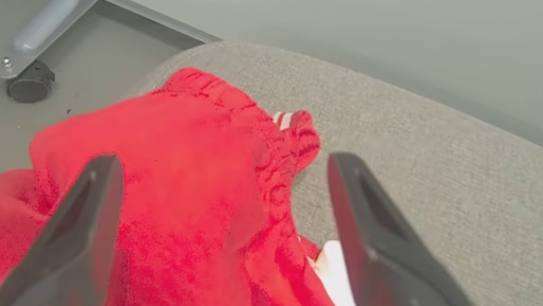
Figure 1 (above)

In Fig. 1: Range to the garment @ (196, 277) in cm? The distance from the camera to the garment @ (196, 277) is 14.6 centimeters.
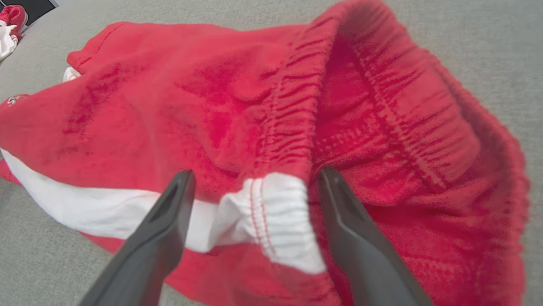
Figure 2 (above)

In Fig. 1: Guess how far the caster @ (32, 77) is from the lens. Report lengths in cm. The camera is separated from the caster @ (32, 77) by 72.3 centimeters.
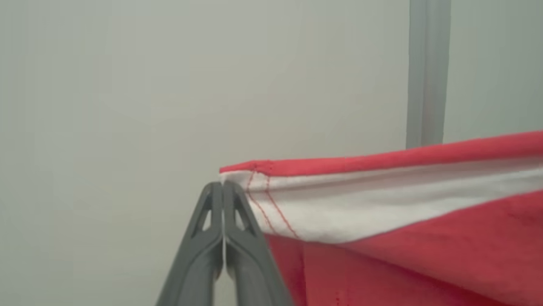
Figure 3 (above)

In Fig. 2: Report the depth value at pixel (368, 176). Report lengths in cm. By my estimate, pixel (368, 176) is 10.1 centimeters from the camera.
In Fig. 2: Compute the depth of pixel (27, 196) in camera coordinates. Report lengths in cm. Along the camera's viewing axis, pixel (27, 196) is 20.4 centimeters out.
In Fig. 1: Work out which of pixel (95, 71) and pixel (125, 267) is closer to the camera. Between pixel (125, 267) and pixel (95, 71), the nearer to the camera turns out to be pixel (125, 267).
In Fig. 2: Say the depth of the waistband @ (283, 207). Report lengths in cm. The waistband @ (283, 207) sits 8.1 centimeters from the camera.
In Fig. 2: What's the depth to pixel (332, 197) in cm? The camera sees pixel (332, 197) at a depth of 9.0 centimeters.
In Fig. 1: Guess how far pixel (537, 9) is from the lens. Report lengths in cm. The range from the camera to pixel (537, 9) is 50.7 centimeters.
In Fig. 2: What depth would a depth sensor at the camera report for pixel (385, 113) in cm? Measured from the camera, pixel (385, 113) is 9.6 centimeters away.
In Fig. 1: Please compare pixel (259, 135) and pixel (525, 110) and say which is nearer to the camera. Checking pixel (259, 135) against pixel (525, 110), the one with less depth is pixel (259, 135).
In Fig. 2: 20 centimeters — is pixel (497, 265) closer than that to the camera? yes
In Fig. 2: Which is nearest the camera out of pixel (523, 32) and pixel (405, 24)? In the depth comparison of pixel (523, 32) and pixel (405, 24), the closer one is pixel (523, 32).
